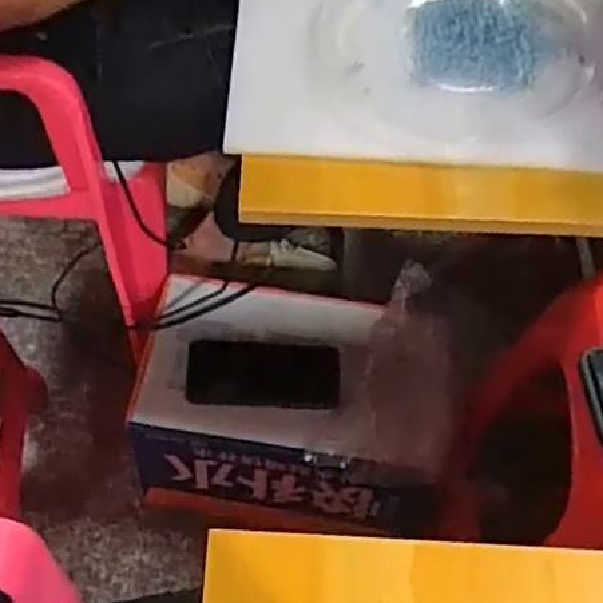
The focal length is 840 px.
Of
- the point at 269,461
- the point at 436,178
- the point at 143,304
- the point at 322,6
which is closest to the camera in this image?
the point at 436,178

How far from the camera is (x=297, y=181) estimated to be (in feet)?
2.29

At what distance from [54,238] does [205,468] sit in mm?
513

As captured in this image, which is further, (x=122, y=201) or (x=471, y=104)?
(x=122, y=201)

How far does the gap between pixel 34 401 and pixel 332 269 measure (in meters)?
0.45

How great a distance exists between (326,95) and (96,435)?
1.873 feet

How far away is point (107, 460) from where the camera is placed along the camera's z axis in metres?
1.05

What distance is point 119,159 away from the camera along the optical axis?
0.83 metres

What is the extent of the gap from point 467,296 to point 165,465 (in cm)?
38.4

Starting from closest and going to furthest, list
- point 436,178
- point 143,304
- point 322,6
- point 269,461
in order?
1. point 436,178
2. point 322,6
3. point 269,461
4. point 143,304

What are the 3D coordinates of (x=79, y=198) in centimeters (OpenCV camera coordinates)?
(-23.2, -10.5, 87.3)

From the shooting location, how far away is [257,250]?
113.6 centimetres

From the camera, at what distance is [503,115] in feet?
2.32

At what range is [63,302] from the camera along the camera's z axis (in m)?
1.22

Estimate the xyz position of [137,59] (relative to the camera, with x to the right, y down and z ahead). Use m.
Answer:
(-0.147, -0.212, 0.757)

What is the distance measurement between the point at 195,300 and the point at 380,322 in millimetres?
210

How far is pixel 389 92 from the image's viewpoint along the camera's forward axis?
714 millimetres

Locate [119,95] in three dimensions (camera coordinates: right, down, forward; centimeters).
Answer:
(-17.0, -18.9, 78.7)

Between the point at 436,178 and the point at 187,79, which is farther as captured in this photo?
the point at 187,79

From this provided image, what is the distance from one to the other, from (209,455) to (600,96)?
50.3 cm

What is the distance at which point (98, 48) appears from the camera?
75.2 cm

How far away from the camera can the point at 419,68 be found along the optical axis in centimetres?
71.7

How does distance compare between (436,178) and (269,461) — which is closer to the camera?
(436,178)
